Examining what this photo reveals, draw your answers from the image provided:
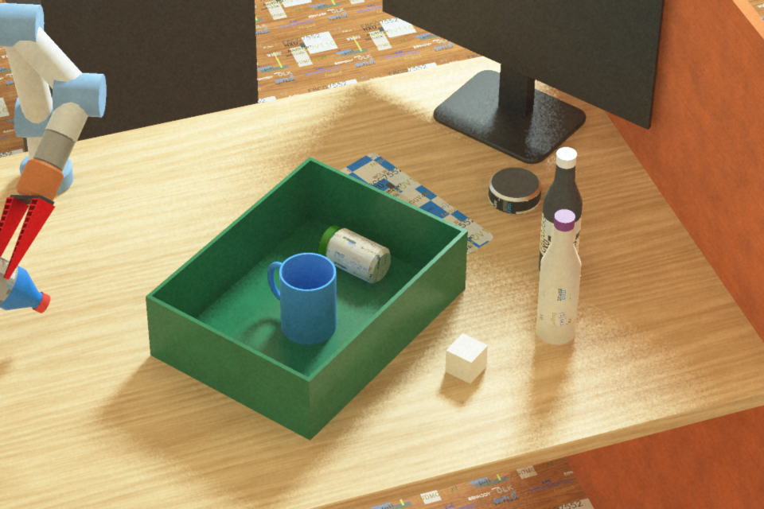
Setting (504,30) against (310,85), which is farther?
(310,85)

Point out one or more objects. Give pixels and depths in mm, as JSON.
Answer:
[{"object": "bottle", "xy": [559, 284], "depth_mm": 3378}, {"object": "jar", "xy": [355, 254], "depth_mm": 3526}]

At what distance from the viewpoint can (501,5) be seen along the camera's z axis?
12.229 feet

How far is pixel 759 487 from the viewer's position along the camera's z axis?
360.5 centimetres

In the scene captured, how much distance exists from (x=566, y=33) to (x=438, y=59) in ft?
5.930

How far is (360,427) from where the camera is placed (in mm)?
3328

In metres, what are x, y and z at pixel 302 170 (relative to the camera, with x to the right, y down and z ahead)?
(-0.125, -0.131, 3.584)

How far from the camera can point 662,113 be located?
364.7 cm

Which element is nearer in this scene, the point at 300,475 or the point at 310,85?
the point at 300,475

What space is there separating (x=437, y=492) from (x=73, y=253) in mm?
1116

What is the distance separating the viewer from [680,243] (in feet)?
11.923

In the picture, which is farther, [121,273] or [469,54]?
[469,54]

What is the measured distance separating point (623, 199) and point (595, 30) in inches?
11.17

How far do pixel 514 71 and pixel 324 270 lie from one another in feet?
1.887

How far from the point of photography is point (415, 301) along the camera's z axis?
11.201ft

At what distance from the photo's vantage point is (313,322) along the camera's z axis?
3.422 m

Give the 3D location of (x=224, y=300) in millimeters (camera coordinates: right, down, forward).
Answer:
(-243, 70, 3523)

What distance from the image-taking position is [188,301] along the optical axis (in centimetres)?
345.3
